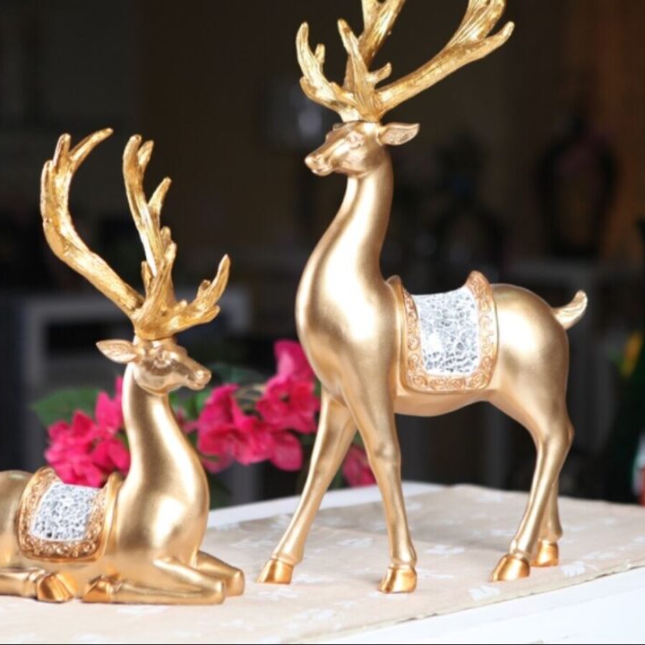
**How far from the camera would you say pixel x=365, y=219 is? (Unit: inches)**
approx. 64in

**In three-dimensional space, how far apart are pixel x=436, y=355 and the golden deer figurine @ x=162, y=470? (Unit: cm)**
approx. 20cm

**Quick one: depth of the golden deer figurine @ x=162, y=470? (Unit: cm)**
approx. 156cm

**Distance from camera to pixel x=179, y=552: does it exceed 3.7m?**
no

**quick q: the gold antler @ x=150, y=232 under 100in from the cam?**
yes

